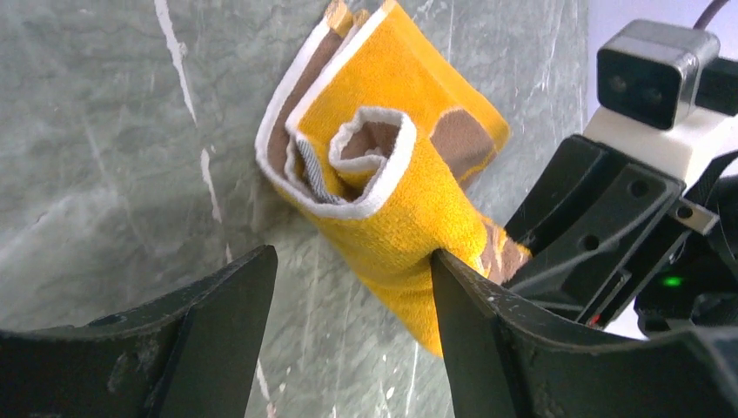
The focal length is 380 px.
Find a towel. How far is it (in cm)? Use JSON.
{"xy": [349, 132], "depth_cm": 17.1}
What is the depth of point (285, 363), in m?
0.191
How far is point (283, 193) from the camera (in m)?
0.169
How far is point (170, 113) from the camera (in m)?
0.143
